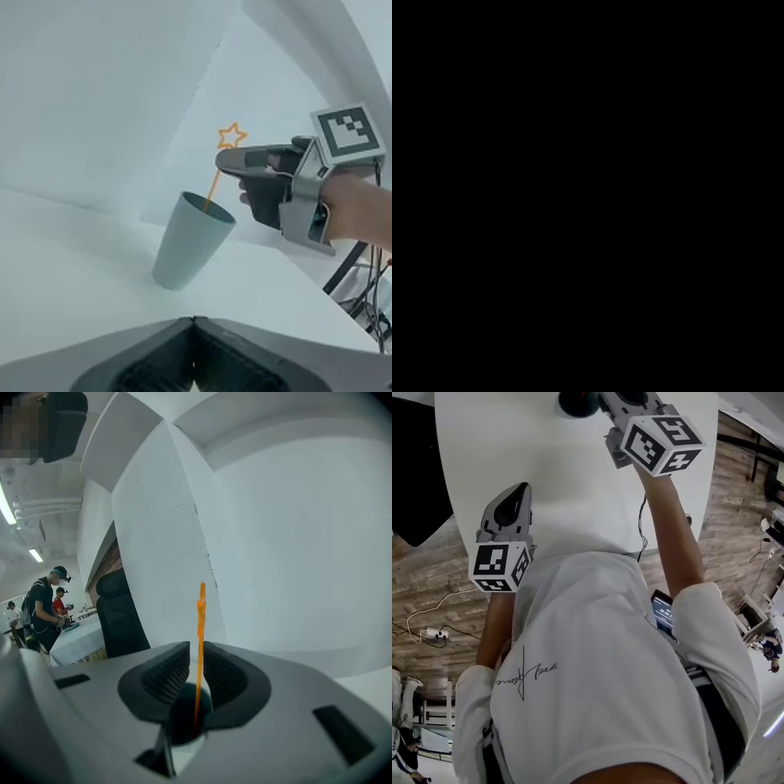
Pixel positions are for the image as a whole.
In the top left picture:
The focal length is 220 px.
I need the width of the cup at pixel (190, 243).
67 mm.
How much is the distance from the cup at pixel (190, 243) to the white tabletop at pixel (9, 264)?
207 mm.
how long the cup at pixel (190, 243) in real life
138 mm.
